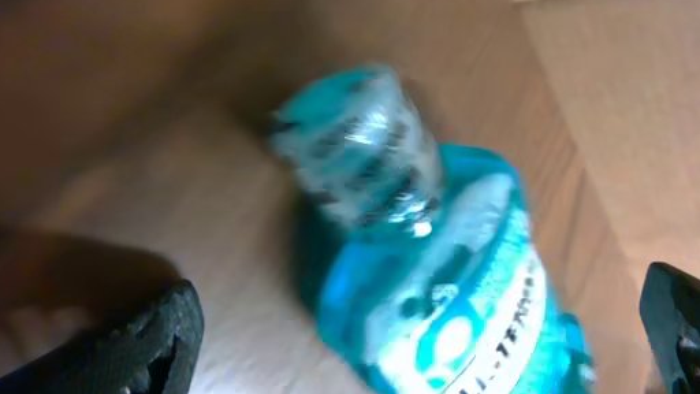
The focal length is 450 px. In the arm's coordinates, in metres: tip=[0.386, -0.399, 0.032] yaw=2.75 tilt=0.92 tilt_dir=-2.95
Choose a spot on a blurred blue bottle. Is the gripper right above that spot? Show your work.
Blurred blue bottle: pixel (424, 274)
Where the gripper would land: (376, 302)
Error right in the picture ≈ 0.008 m
Error up in the picture ≈ 0.006 m
Picture right, in the arm's axes = (cos(yaw), sin(yaw)) = (cos(2.75), sin(2.75)) = (-0.924, 0.382)
Picture up, in the arm's axes = (-sin(yaw), cos(yaw)) = (-0.382, -0.924)
Move = error right × picture right + error up × picture up = 0.008 × (-0.924, 0.382) + 0.006 × (-0.382, -0.924) = (-0.010, -0.002) m
New position = tip + move = (0.386, -0.399) + (-0.010, -0.002) = (0.376, -0.401) m
Distance to move = √((-0.010)² + (-0.002)²) = 0.010 m
Lined up (within 0.02 m)? 0.010 < 0.02, so yes
